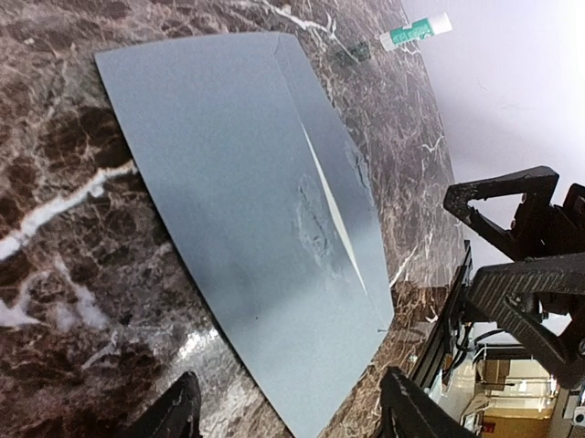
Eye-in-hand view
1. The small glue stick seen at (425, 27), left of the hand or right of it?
That's right.
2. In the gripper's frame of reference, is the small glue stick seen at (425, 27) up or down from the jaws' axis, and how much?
Move the gripper 17.2cm up.
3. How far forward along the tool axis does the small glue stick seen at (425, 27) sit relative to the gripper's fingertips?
About 29.1cm along the axis.
